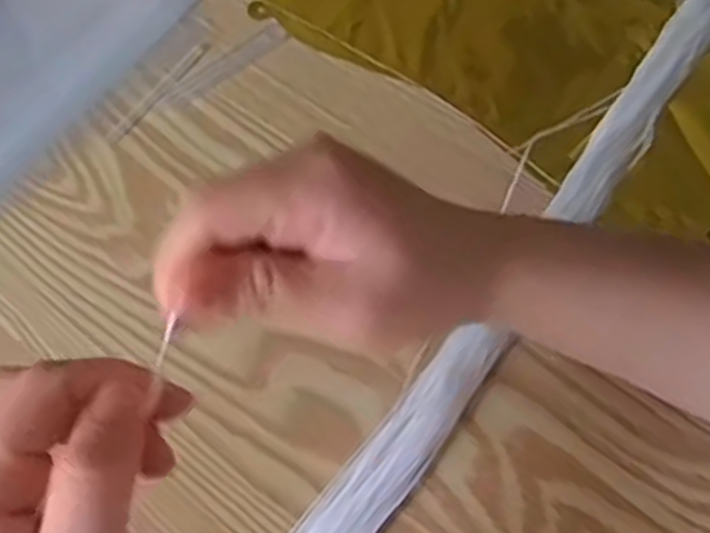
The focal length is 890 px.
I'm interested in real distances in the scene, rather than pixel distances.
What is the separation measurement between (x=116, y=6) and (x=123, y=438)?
1.270 feet

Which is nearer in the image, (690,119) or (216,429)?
(216,429)

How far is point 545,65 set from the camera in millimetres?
501

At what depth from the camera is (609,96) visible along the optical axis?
49.0cm

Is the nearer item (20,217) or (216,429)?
(216,429)

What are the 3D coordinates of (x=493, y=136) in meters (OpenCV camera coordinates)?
(0.077, -0.073, 0.492)

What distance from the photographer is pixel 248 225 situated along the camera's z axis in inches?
9.53

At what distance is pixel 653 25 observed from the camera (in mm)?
529

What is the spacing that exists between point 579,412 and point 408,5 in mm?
262

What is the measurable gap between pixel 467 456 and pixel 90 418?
0.745 feet

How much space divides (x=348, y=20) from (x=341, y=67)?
0.118 ft

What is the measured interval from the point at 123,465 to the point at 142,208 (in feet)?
0.899

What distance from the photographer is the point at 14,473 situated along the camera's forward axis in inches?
8.63

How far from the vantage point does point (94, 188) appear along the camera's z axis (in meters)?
0.486

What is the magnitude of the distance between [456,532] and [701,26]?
32.1 cm

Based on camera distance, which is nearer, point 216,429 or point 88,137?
point 216,429

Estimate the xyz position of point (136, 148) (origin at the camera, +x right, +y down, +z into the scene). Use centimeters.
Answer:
(-12.2, -6.6, 49.8)

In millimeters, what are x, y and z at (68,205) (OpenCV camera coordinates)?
(-155, -33, 482)

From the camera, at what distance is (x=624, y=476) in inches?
16.13

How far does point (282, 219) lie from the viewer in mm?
242

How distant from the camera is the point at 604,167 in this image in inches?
18.12
